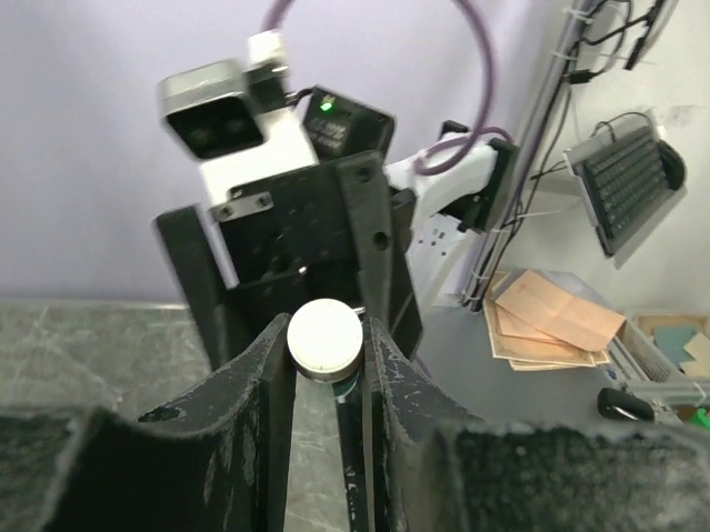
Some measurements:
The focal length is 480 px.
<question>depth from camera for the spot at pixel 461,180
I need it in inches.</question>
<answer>That's 20 inches.</answer>
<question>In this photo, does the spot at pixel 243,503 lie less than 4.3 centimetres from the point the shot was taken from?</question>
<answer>no</answer>
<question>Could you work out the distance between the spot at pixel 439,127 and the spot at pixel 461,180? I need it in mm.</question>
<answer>Close to 320 millimetres.</answer>
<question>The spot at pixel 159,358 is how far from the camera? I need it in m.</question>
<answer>0.76 metres or so.</answer>
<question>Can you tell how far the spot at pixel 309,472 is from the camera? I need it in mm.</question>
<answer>646 millimetres.</answer>
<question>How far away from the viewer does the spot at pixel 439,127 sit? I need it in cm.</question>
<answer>80 centimetres from the camera.</answer>
